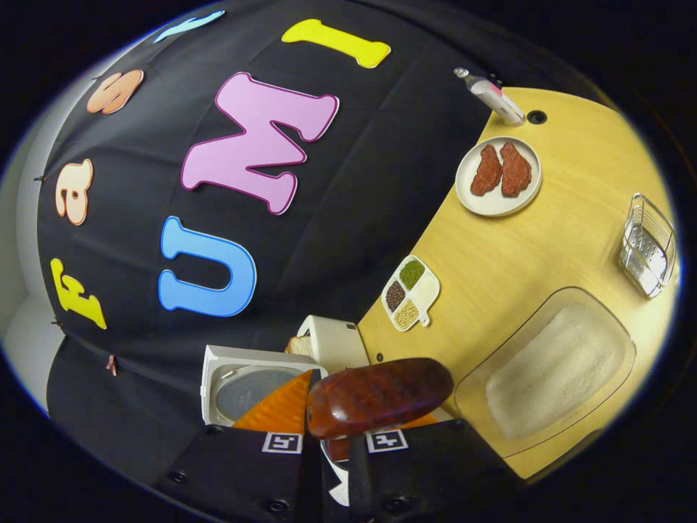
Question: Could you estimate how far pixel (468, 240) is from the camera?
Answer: 0.428 m

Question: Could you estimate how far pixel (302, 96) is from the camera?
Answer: 0.418 m

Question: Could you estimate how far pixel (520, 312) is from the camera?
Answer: 0.283 m

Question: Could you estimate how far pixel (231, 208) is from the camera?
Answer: 0.512 m

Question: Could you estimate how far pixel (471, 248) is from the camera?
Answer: 0.418 m

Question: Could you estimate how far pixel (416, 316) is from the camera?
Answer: 0.476 m

